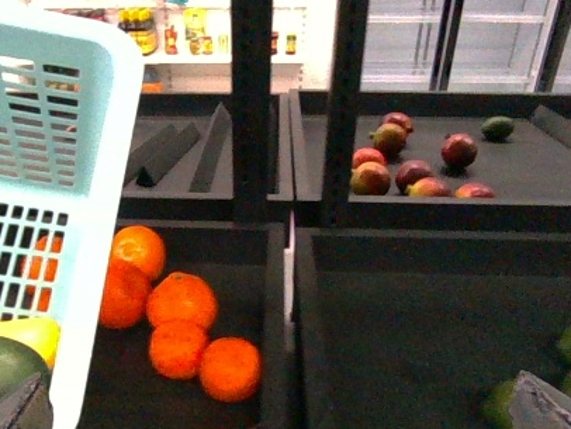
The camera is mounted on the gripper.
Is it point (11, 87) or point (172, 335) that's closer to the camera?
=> point (11, 87)
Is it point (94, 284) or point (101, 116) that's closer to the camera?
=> point (94, 284)
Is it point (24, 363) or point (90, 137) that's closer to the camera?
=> point (24, 363)
